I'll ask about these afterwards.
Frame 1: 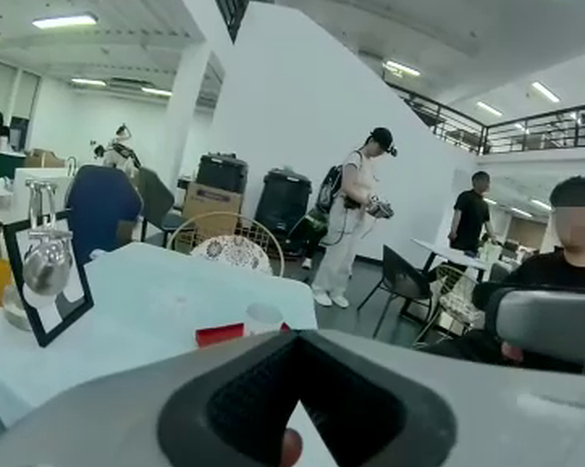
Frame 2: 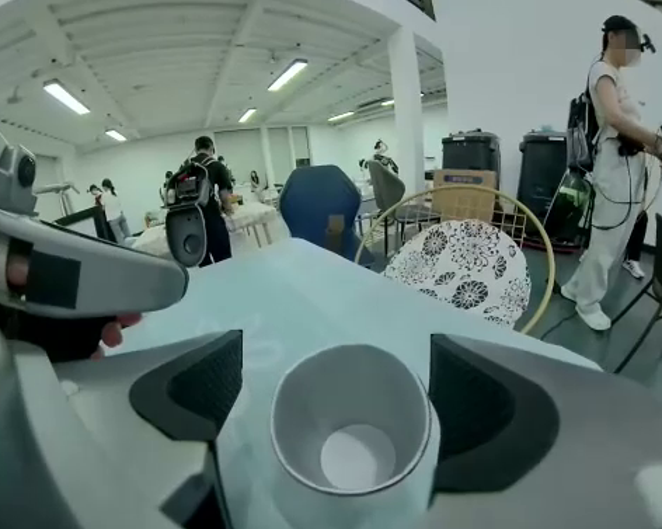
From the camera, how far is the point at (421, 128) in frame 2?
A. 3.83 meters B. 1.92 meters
B. 1.92 meters
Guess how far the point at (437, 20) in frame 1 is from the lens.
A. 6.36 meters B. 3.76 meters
B. 3.76 meters
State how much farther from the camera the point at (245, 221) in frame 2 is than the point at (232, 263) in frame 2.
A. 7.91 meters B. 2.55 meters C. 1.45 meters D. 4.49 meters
C. 1.45 meters
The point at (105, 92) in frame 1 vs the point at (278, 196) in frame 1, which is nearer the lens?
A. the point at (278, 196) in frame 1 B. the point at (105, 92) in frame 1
A. the point at (278, 196) in frame 1
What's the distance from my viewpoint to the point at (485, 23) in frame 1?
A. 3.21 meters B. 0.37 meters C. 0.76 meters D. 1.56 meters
A. 3.21 meters
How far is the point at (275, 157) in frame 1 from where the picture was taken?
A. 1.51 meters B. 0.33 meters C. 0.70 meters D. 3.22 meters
D. 3.22 meters
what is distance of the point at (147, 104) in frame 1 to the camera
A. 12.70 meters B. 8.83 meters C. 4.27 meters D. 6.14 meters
C. 4.27 meters
